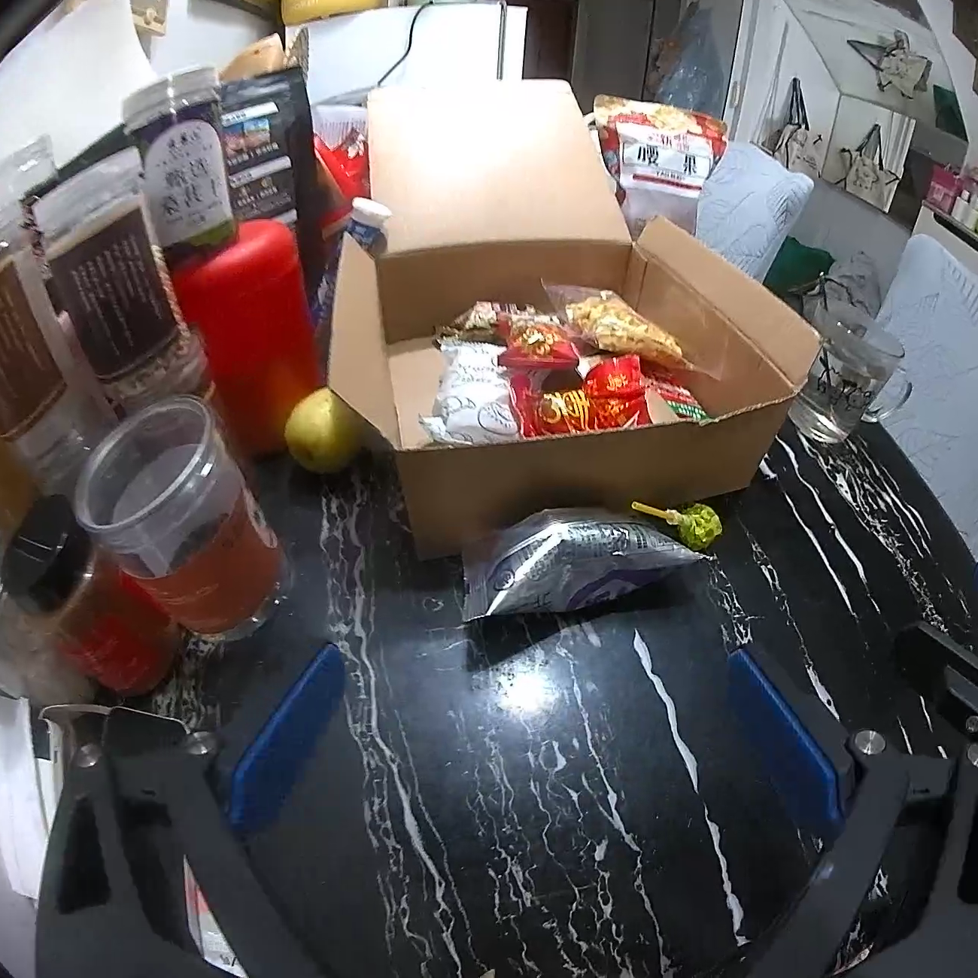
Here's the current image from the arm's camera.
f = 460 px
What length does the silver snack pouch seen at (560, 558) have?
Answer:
approximately 0.113 m
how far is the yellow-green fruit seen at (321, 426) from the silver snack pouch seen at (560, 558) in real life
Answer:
approximately 0.164 m
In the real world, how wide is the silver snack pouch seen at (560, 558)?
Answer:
approximately 0.050 m
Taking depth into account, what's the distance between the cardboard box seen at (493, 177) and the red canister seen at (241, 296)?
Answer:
approximately 0.262 m
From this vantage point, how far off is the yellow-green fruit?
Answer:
approximately 0.256 m
